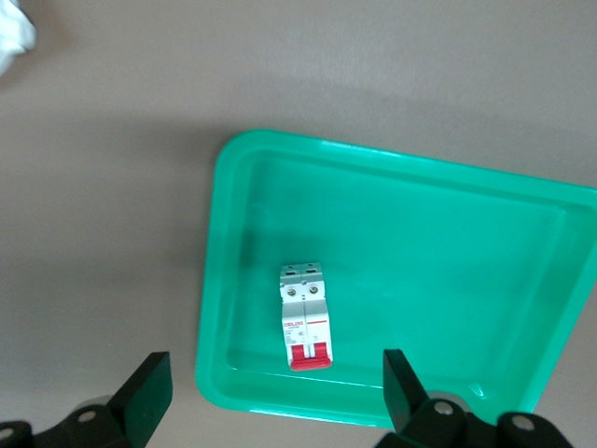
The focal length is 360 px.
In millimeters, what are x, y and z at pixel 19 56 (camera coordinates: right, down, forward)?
(-212, -127, 270)

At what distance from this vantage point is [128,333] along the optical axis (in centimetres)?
34.9

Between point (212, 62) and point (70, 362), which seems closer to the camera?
point (212, 62)

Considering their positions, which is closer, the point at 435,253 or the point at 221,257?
the point at 221,257

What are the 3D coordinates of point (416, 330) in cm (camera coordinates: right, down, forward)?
(11.3, 10.3, 35.2)

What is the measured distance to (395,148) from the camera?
0.975 feet

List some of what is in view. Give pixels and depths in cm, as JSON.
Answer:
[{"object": "breaker", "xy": [307, 317], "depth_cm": 27.4}, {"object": "green tray", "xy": [420, 243], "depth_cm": 32.3}]

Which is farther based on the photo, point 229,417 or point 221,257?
point 229,417

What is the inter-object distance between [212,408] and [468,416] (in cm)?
34.1

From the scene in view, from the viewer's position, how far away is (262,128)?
0.290m

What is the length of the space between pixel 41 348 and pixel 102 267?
0.377 feet

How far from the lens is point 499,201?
31.1cm

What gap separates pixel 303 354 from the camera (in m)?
0.281

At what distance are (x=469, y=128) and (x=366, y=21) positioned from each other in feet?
0.387

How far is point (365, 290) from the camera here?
33.8 cm

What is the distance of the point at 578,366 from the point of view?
370 mm

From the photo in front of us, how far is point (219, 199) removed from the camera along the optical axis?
281 millimetres

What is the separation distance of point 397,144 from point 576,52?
0.491 feet
